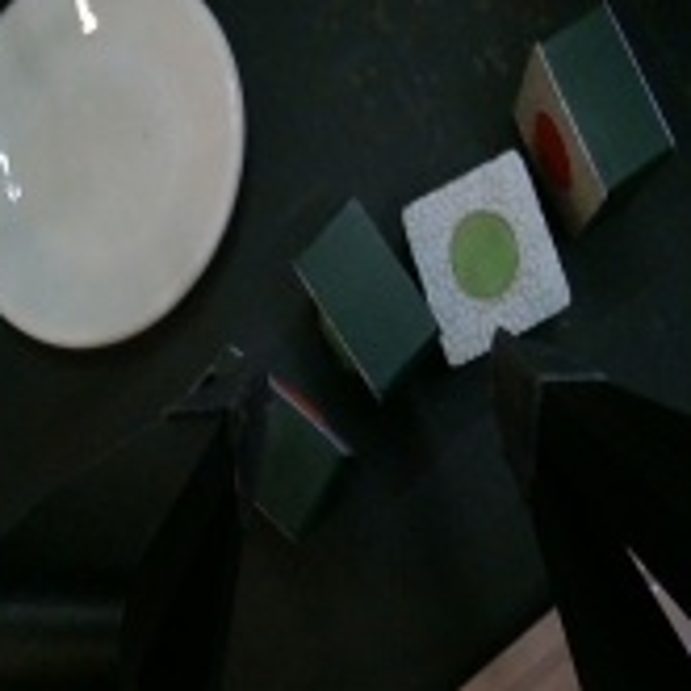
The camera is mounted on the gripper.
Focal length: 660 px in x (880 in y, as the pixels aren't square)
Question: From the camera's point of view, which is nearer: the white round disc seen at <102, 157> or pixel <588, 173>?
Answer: Pixel <588, 173>.

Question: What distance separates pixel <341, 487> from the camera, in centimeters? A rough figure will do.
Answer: 19 cm.

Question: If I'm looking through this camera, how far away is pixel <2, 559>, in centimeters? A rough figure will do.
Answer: 8 cm.

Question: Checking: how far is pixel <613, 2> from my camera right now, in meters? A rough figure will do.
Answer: 0.21 m.

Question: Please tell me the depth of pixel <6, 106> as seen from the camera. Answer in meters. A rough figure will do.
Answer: 0.21 m.

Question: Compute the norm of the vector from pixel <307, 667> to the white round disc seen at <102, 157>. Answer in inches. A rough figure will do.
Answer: 5 in.

